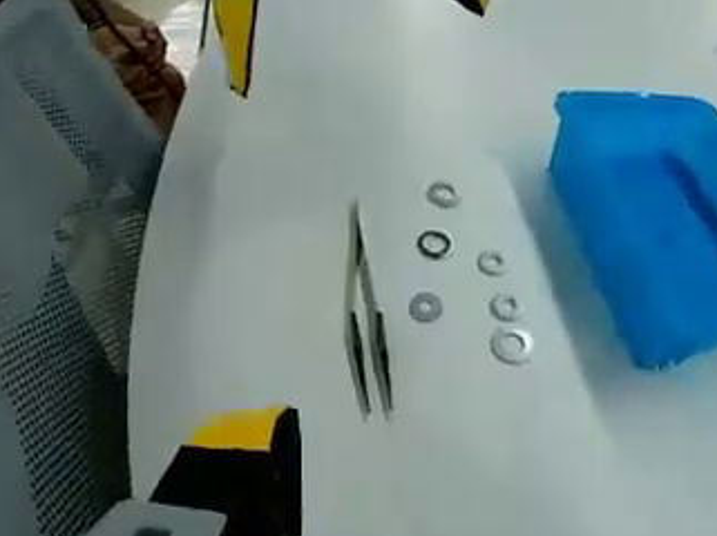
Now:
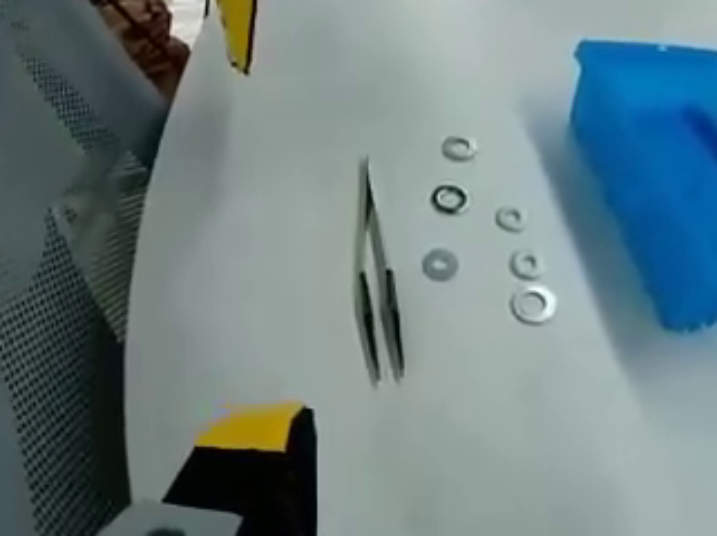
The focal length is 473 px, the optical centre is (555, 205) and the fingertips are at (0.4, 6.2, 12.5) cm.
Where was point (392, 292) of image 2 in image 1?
[381, 332]
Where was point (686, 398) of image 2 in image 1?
[658, 432]
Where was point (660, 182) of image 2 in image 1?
[634, 229]
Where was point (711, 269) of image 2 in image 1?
[681, 313]
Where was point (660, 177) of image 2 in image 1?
[634, 225]
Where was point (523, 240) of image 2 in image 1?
[504, 283]
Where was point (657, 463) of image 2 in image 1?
[629, 493]
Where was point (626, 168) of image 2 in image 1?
[602, 217]
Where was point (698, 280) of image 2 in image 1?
[668, 323]
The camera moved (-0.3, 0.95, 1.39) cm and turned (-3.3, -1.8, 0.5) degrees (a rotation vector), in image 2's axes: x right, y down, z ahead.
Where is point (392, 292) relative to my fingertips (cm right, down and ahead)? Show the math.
In image 1: (381, 332)
Lens distortion: too large to triangulate
Estimated depth ≈ 19.2 cm
Right of the camera ≈ -7.0 cm
Down from the camera ≈ 3.7 cm
From the fingertips = (right, down, depth) − fingertips = (-7.0, 3.7, 19.2) − (0.4, 6.2, 12.5) = (-7.4, -2.5, 6.7) cm
Is that point where the fingertips would close? no
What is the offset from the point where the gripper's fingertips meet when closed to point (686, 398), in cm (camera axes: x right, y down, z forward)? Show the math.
In image 1: (658, 432)
Lens distortion: too large to triangulate
Estimated depth ≈ 18.6 cm
Right of the camera ≈ 5.6 cm
Down from the camera ≈ 8.3 cm
From the fingertips = (right, down, depth) − fingertips = (5.6, 8.3, 18.6) − (0.4, 6.2, 12.5) = (5.2, 2.1, 6.1) cm
Is that point where the fingertips would close? no
